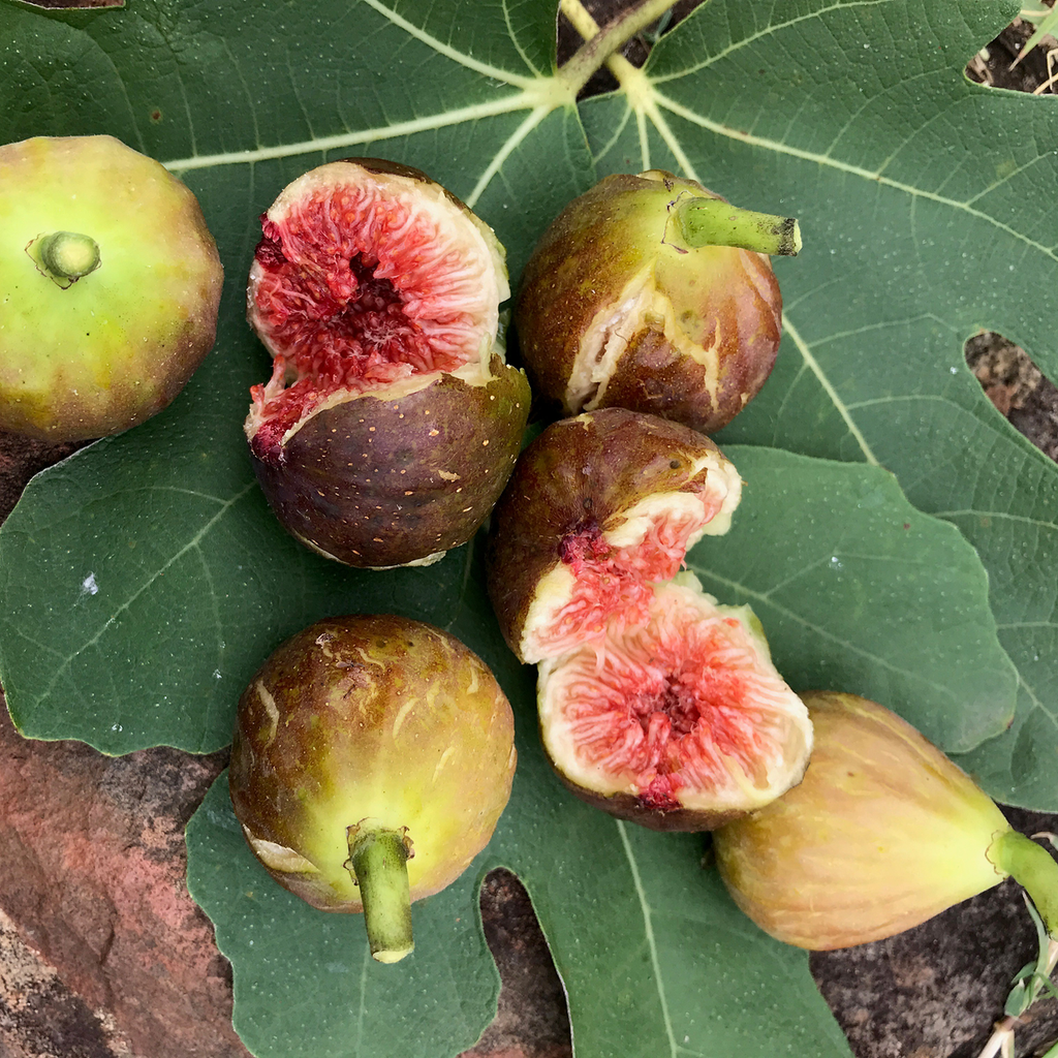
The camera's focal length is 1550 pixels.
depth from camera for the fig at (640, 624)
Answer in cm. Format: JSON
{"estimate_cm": 24.9}

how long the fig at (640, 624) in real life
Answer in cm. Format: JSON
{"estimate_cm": 6.7}

